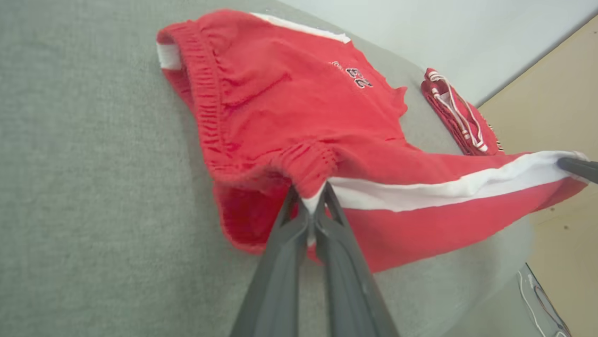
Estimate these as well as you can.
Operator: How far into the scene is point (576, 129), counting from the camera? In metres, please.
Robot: Around 1.106 metres.
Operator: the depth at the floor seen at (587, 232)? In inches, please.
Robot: The depth is 35.8 inches.
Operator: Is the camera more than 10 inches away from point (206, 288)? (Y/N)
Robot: N
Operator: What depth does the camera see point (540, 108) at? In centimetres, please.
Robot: 122.0 centimetres from the camera.
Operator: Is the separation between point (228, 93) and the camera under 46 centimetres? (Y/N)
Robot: Y
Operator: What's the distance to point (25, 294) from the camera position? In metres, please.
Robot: It's roughly 0.101 metres from the lens.
